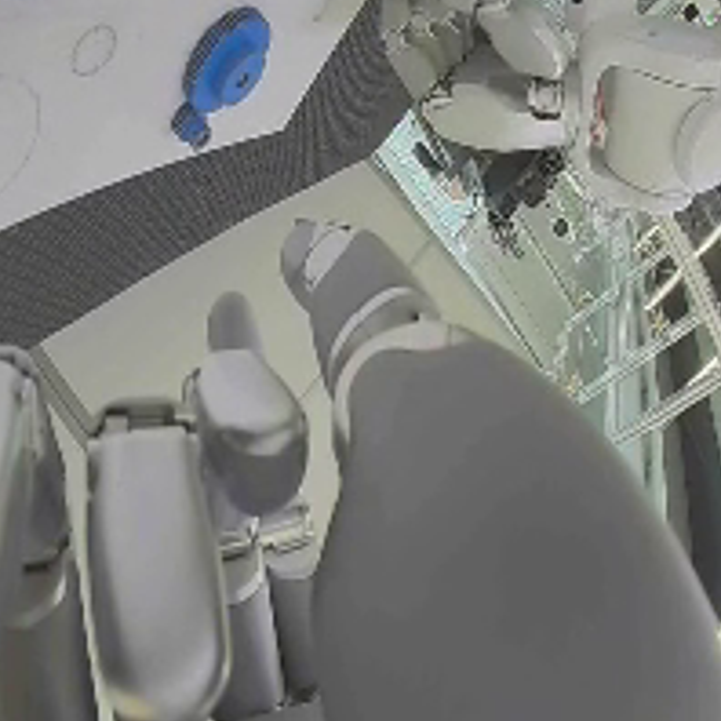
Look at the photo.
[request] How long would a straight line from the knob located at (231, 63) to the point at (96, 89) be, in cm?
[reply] Best guess: 8.2 centimeters.
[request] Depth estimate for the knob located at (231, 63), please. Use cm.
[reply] 26.6 centimeters or so.
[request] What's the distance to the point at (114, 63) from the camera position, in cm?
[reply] Close to 21.1 centimeters.
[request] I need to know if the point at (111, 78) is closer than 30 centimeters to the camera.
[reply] yep
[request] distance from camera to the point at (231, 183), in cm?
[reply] 46.3 centimeters.
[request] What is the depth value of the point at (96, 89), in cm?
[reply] 21.3 centimeters.
